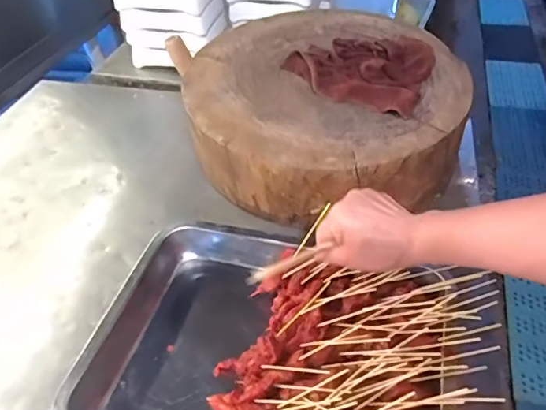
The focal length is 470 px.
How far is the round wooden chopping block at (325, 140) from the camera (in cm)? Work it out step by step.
Opposite edges: (183, 106), (472, 106)
Real span ≈ 42.5 cm
Span in pixels = 472 - 183 = 289 px
Depth = focal length × real span / span in pixels = 470 × 42.5 / 289 = 69.1 cm
